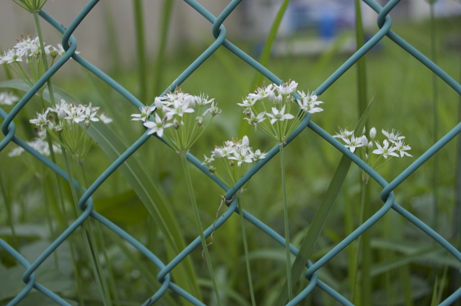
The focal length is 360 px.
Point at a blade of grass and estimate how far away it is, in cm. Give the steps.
Location: (149, 200)
Endpoints: (62, 92), (199, 298)
Size in pixels = √((199 - 62)² + (298 - 92)²) = 247 px
Actual size ≈ 16.9 cm
Depth = focal length · actual size / size in pixels = 360 · 16.9 / 247 = 24.6 cm
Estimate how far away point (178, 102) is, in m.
0.181
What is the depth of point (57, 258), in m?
0.342
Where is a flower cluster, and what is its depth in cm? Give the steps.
Location: (177, 117)
Endpoints: (131, 119), (219, 112)
Size in pixels = √((219 - 131)² + (119 - 112)²) = 88 px
Actual size ≈ 4.7 cm
Depth = focal length · actual size / size in pixels = 360 · 4.7 / 88 = 19.2 cm
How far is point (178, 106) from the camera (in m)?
0.180
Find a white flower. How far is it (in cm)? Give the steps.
Location: (157, 126)
Endpoints: (146, 127), (172, 123)
Size in pixels = √((172 - 146)² + (127 - 123)²) = 26 px
Actual size ≈ 1.4 cm
Depth = focal length · actual size / size in pixels = 360 · 1.4 / 26 = 19.4 cm
